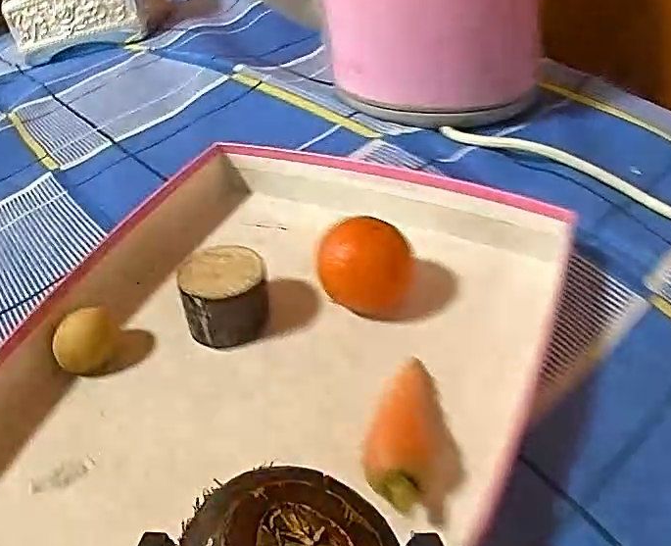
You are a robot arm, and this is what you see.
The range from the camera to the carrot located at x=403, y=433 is 7 inches.
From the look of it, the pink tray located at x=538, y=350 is 8 inches from the camera.
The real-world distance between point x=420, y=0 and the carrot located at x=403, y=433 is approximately 10 inches.
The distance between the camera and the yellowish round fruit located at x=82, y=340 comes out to 9 inches.
